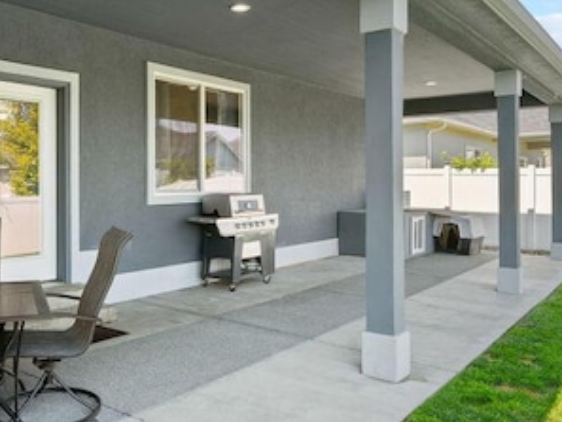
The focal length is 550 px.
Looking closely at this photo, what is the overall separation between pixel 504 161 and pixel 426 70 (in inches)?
81.5

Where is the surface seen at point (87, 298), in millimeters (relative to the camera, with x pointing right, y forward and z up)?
(-1137, 3169, -505)

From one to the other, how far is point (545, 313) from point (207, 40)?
4.77 meters

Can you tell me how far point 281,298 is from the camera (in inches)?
258

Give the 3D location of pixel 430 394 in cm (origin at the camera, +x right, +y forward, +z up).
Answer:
(95, 383, -118)

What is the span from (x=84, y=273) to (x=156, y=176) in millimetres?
1519

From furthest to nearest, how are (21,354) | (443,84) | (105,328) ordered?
1. (443,84)
2. (105,328)
3. (21,354)

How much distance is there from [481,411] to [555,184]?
7243 mm

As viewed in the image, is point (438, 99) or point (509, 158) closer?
point (509, 158)

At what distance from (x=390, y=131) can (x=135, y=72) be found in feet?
11.5

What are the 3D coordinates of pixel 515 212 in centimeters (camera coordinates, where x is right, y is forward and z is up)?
(274, 697, 0)

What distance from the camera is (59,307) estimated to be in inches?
212

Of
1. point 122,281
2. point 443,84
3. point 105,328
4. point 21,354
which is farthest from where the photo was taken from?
point 443,84

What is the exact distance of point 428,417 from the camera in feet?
11.4

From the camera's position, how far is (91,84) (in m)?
5.74

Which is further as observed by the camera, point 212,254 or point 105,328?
point 212,254

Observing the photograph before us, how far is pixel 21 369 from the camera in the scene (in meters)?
3.98

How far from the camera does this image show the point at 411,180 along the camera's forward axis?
14.9m

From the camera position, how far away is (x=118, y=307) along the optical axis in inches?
232

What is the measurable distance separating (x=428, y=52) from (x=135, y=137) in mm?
3776

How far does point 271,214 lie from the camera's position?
314 inches

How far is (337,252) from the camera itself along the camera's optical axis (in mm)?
10292
